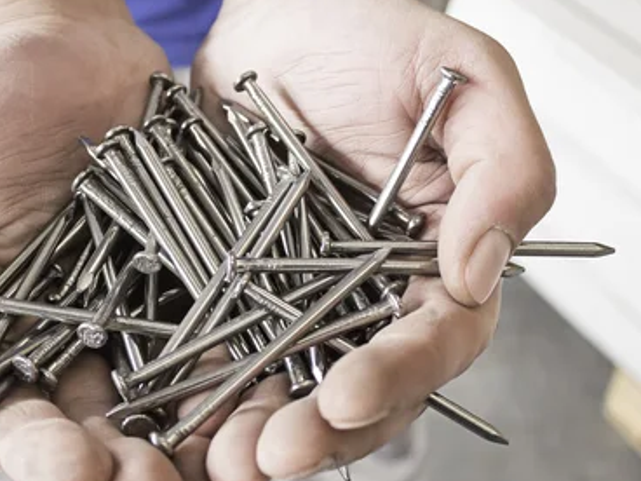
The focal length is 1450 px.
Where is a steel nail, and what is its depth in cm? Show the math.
Position in the image: (415, 143)
Edges: (363, 237), (453, 70)
Span in pixels = √((453 - 363)² + (237 - 70)²) = 190 px
Actual span ≈ 6.3 cm
Distance from the camera = focal length · actual span / span in pixels = 1450 · 6.3 / 190 = 48.1 cm
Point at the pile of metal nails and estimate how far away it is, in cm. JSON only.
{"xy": [194, 272], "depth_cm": 48.4}
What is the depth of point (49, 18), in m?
0.537
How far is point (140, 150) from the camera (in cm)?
51.3
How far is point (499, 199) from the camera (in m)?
0.430
